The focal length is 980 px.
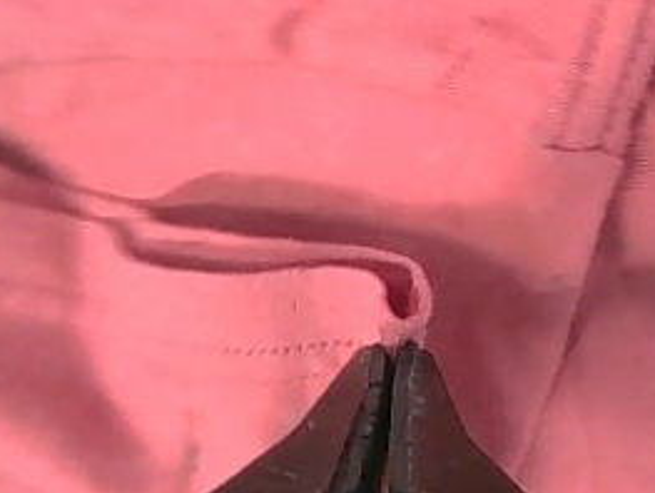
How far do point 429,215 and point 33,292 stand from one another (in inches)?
3.18

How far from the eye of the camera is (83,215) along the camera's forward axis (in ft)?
0.625

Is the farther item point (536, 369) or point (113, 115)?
point (113, 115)

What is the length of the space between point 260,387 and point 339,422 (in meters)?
0.067

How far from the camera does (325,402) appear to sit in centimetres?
12.0

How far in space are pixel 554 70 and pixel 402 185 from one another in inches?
1.28

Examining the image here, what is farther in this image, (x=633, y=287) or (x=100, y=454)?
(x=100, y=454)

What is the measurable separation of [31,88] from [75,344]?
0.049 metres

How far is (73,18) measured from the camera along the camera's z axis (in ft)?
0.589

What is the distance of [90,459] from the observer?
19.2cm

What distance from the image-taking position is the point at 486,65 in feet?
0.485

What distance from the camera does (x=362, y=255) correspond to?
0.163 metres

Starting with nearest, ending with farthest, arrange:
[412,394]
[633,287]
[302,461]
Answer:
[302,461] < [412,394] < [633,287]

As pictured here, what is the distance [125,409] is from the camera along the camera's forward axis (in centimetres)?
19.2

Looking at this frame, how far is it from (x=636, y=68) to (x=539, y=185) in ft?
0.076

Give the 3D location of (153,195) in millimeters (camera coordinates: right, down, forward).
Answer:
(-32, -9, 185)

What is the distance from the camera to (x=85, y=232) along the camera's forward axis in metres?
0.189

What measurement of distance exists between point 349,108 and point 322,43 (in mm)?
11

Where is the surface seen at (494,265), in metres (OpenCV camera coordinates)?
(0.027, 0.003, 0.156)

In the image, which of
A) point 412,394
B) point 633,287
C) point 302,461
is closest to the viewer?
point 302,461

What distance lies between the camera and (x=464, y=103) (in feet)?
0.497

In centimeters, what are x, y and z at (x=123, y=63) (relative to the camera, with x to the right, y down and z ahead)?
(-3.6, -3.3, 18.0)

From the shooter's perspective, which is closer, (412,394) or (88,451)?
(412,394)
